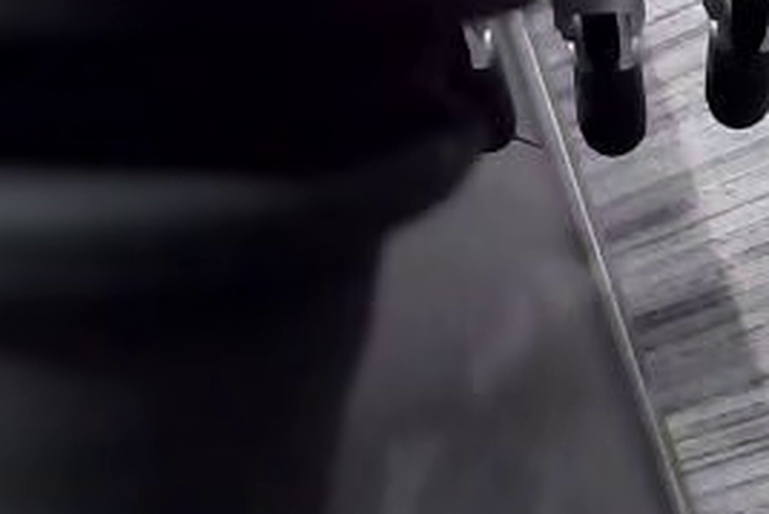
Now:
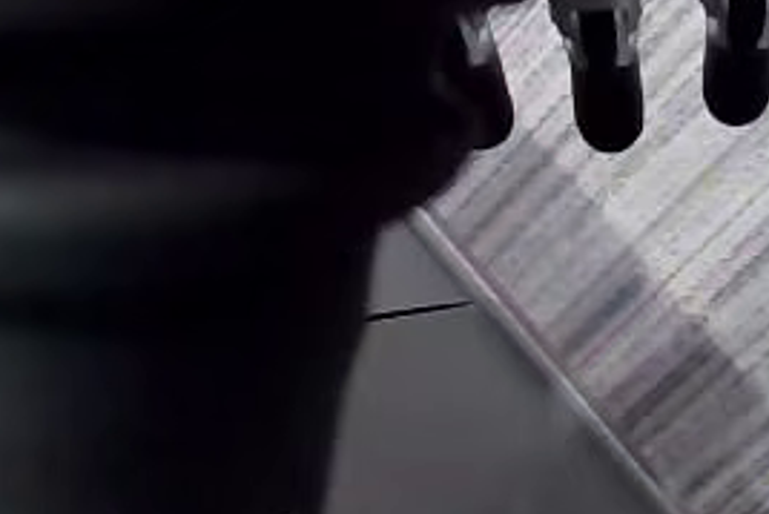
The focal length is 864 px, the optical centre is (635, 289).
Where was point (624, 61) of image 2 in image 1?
on the gripper
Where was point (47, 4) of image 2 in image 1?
on the gripper
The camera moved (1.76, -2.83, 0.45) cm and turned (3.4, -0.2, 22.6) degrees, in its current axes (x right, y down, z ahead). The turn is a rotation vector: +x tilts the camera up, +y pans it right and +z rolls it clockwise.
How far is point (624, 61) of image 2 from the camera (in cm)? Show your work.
Match in image 1: it moves with the camera, so can't triangulate
Depth ≈ 16.8 cm
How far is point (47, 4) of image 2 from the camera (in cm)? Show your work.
Match in image 1: it moves with the camera, so can't triangulate
Depth ≈ 3.7 cm
